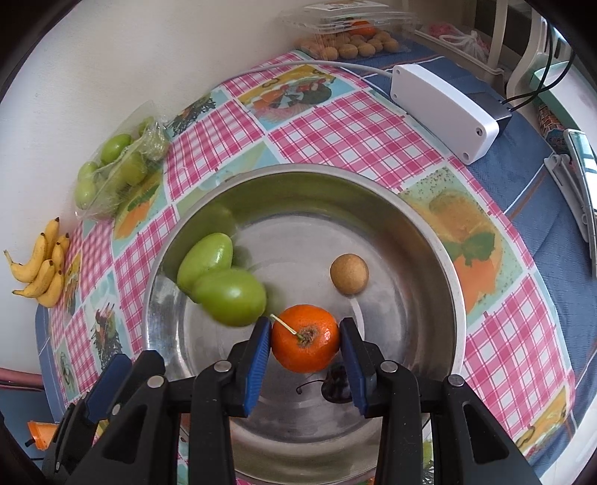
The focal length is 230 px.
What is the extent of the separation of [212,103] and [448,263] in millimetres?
351

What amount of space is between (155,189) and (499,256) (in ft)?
1.198

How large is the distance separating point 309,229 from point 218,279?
3.00 inches

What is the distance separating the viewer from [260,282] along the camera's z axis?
16.1cm

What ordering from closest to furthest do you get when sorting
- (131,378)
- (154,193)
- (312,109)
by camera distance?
1. (131,378)
2. (312,109)
3. (154,193)

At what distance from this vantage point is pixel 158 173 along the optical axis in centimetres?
24.7

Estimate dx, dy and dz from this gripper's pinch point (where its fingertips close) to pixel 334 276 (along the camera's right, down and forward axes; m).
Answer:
(0.019, -0.028, 0.017)

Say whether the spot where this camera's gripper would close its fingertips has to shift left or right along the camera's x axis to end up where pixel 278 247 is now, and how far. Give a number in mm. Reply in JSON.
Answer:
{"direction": "left", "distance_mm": 19}

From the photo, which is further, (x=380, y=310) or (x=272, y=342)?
(x=380, y=310)

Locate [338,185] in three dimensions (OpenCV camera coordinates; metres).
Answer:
(0.024, -0.053, 0.149)

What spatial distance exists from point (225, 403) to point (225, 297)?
0.278 ft

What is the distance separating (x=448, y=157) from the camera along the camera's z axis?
0.163 metres

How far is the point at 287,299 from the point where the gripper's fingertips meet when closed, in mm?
40

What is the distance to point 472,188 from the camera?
151 millimetres

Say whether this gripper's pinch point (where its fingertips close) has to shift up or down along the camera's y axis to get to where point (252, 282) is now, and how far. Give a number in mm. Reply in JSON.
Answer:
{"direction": "up", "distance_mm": 23}

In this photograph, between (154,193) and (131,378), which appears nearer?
(131,378)

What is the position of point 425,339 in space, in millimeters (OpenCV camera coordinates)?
(80, 50, 128)

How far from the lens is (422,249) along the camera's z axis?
0.126 meters

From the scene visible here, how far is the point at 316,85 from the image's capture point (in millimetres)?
216

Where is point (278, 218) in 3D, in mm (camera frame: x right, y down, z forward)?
(-19, -35, 179)

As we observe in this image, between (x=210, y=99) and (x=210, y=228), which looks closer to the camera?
(x=210, y=228)

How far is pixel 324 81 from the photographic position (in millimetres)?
215

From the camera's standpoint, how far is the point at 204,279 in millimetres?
149

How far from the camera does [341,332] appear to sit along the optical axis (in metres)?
0.113

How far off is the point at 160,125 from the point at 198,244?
0.202 m

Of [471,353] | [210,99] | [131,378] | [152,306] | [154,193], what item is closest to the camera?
[131,378]

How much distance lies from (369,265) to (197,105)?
34.5 centimetres
